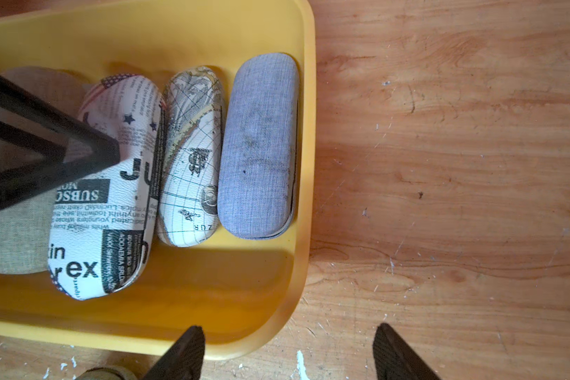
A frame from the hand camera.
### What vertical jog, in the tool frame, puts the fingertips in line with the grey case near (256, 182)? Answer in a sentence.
Go 22 millimeters up.

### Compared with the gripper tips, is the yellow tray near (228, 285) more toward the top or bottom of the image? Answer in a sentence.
The yellow tray near (228, 285) is closer to the top edge than the gripper tips.

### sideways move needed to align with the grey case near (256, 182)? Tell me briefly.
About 28 millimeters left.

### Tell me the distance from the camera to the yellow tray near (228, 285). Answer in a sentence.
It's about 204 millimeters away.

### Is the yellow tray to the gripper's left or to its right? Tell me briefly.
Left, judging by the image.

